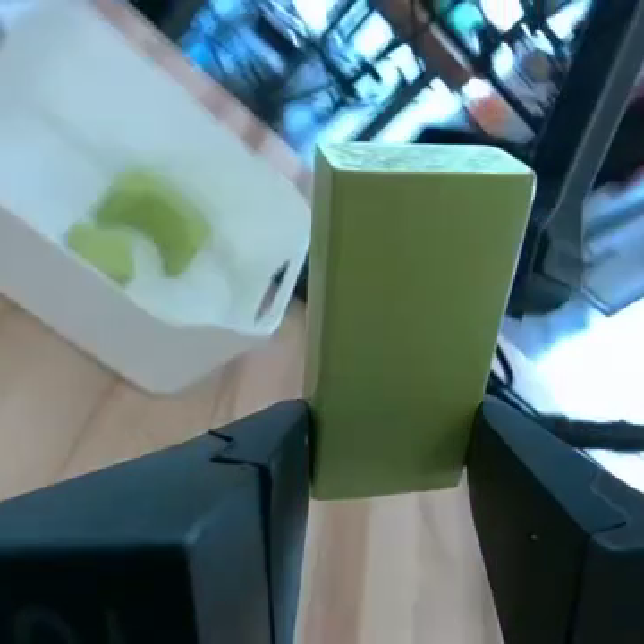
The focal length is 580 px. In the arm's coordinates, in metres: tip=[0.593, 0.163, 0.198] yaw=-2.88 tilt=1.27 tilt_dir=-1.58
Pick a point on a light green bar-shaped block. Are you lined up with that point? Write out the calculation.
Light green bar-shaped block: pixel (412, 317)
Spot straight below the gripper: (384, 429)
Offset right in the image ≈ -0.016 m (as if seen from straight overhead; perspective puts the point's pixel right of the landing spot)
Offset up in the image ≈ -0.001 m
Image right, in the arm's axes = (cos(yaw), sin(yaw)) = (cos(-2.88), sin(-2.88)) = (-0.966, -0.259)
Image up, in the arm's axes = (-sin(yaw), cos(yaw)) = (0.259, -0.966)
Move = offset right · image right + offset up · image up = -0.016 · (-0.966, -0.259) + (-0.001) · (0.259, -0.966) = (0.015, 0.005) m
Target = tip + move = (0.593, 0.163) + (0.015, 0.005) = (0.608, 0.168) m
Distance to move = √(0.015² + 0.005²) = 0.016 m
Lined up (within 0.02 m)? 0.016 < 0.02, so yes
